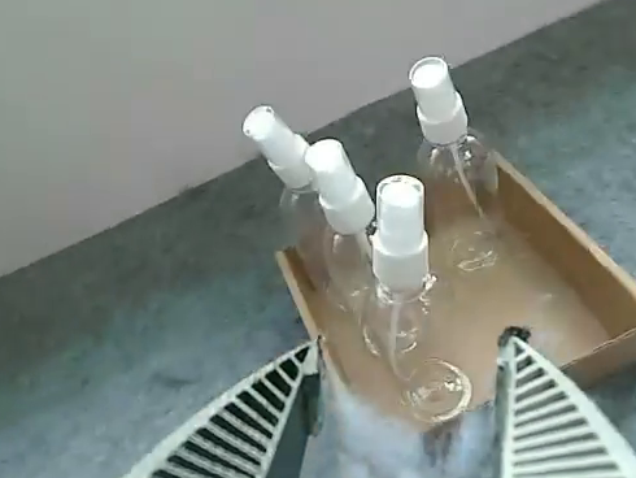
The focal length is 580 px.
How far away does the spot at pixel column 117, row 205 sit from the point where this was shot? 503 millimeters
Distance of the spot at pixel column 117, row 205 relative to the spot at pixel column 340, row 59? 222 millimeters
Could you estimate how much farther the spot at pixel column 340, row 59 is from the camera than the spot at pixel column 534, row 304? 148 millimeters
